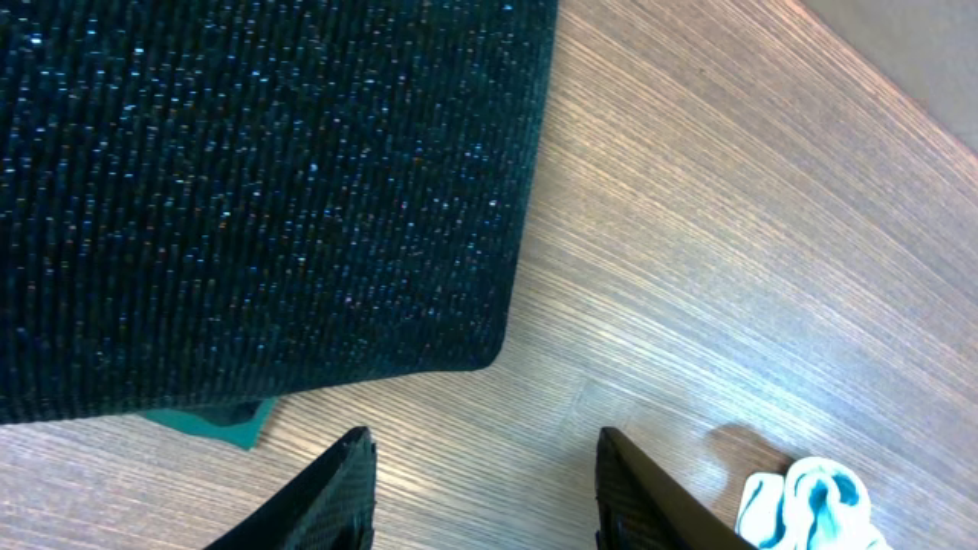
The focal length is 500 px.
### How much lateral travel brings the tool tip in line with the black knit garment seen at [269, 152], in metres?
Should be 0.047 m to the left.

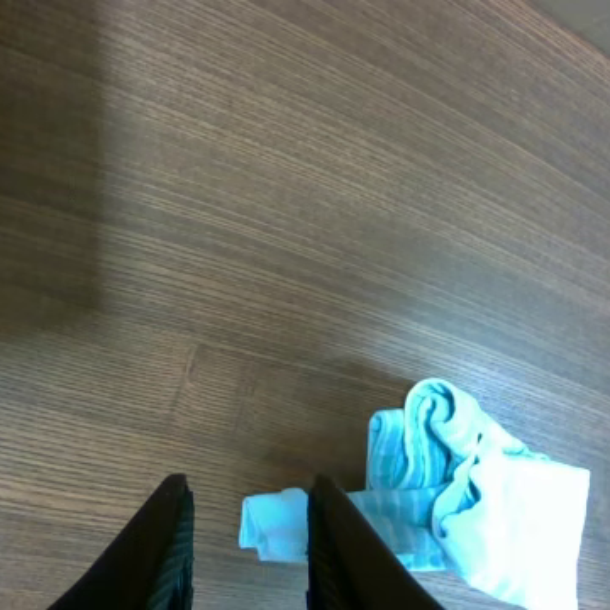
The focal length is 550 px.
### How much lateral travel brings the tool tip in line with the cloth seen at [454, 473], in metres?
Should be 0.112 m to the right.

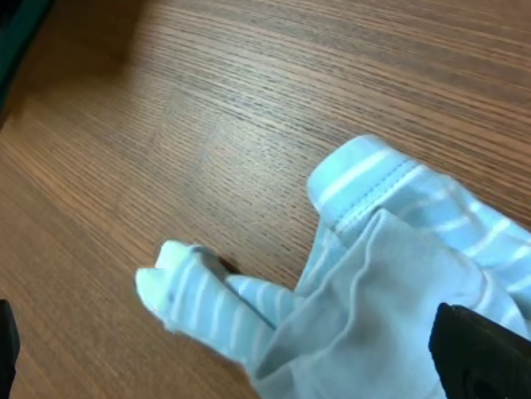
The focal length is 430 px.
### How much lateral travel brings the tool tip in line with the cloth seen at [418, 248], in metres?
Should be 0.053 m to the right.

